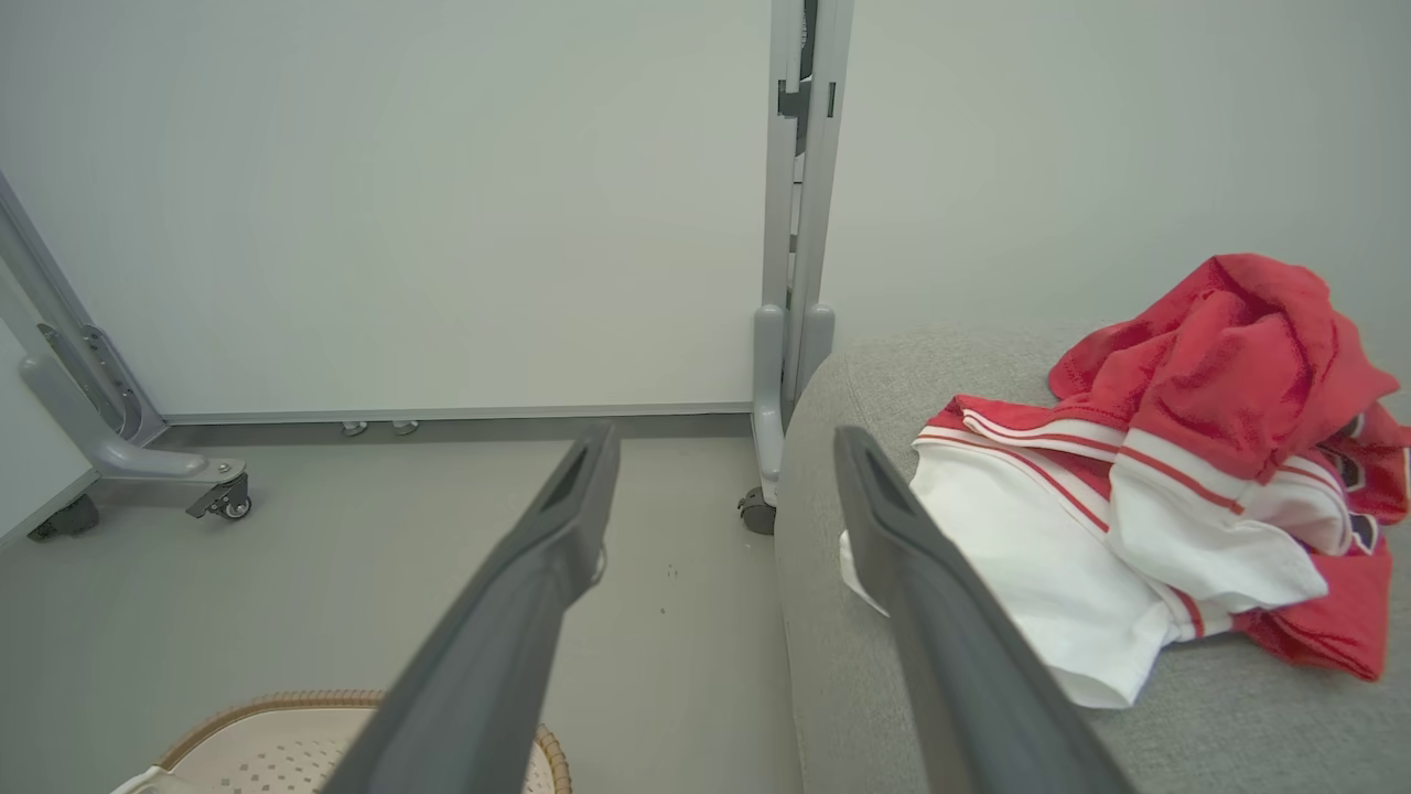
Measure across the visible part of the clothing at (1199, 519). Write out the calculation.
True size ≈ 17.2 cm
Edges: (1098, 331), (1271, 651)
Apparent size = √((1271 - 1098)² + (651 - 331)²) = 364 px
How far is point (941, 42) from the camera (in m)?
0.57
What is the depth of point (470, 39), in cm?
56.5
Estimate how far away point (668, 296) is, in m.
0.73
